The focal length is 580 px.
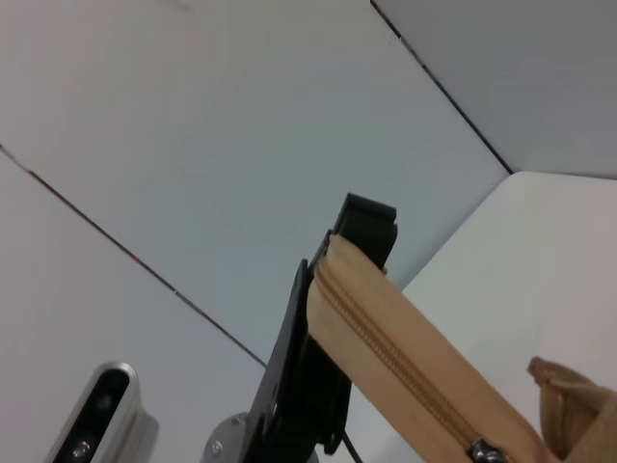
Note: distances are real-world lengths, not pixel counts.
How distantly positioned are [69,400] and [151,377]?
0.313 ft

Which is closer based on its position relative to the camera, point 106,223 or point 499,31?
point 499,31

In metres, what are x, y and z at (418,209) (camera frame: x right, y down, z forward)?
(0.135, -0.030, 0.758)

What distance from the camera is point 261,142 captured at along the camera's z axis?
27.20 inches

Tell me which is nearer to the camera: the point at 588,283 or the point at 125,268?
the point at 588,283

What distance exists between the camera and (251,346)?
0.745 meters

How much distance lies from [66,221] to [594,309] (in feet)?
1.781

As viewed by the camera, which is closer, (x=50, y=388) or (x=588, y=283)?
(x=588, y=283)

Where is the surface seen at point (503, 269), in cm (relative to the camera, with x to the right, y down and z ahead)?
(20.2, 3.9, 62.7)

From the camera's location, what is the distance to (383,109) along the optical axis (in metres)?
0.718

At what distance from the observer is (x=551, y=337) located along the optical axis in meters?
0.511

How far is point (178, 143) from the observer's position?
0.668 metres

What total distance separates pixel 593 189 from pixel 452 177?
186 mm

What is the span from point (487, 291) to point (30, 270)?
0.501 meters

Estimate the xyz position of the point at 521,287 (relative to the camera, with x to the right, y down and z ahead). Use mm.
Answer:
(205, 55, 584)

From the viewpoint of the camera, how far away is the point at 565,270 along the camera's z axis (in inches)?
21.90

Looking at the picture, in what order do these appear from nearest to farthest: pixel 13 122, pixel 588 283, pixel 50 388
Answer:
pixel 588 283 < pixel 13 122 < pixel 50 388

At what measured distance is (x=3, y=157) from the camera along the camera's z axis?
624mm

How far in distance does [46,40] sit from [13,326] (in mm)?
316

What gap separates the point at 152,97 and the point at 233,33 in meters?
0.116

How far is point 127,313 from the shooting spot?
69.5 centimetres

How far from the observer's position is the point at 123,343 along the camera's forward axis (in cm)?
70.1

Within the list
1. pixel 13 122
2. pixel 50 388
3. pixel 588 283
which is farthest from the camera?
pixel 50 388
